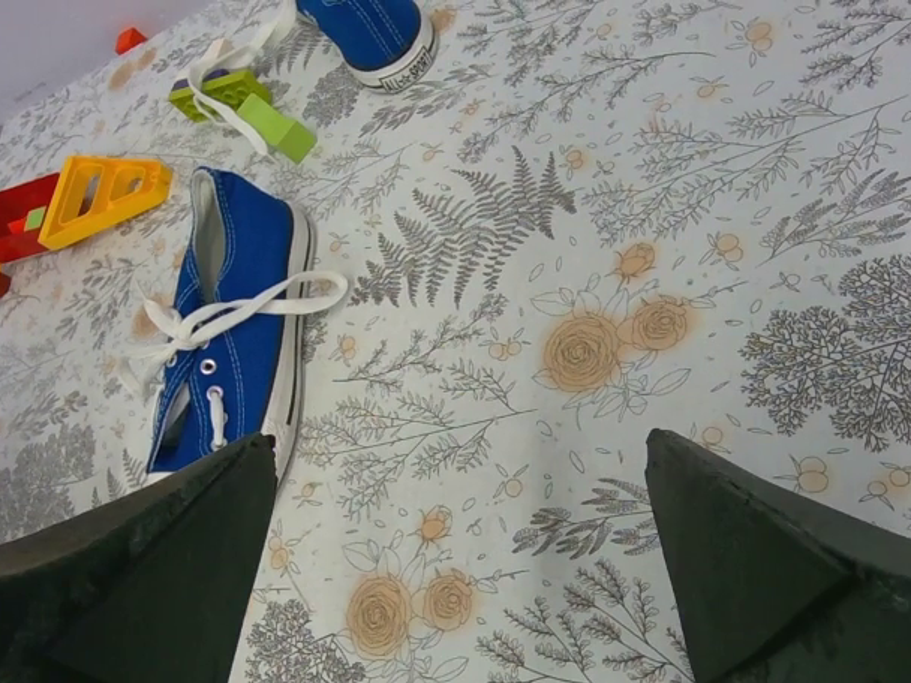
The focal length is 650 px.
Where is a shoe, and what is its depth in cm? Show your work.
Pixel: (229, 358)
Opposite edges: (144, 308), (299, 360)
Size in pixels = sqrt((299 - 144)^2 + (360 - 308)^2) = 163 px
Real size ≈ 10.3 cm
Depth = focal length * real size / size in pixels = 650 * 10.3 / 163 = 41.1 cm
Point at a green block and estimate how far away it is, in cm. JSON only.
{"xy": [282, 131], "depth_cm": 49.4}
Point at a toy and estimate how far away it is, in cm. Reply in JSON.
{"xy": [39, 216], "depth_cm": 61.4}
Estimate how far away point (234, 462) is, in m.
0.123
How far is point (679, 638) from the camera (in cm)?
26.9
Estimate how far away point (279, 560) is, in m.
0.378
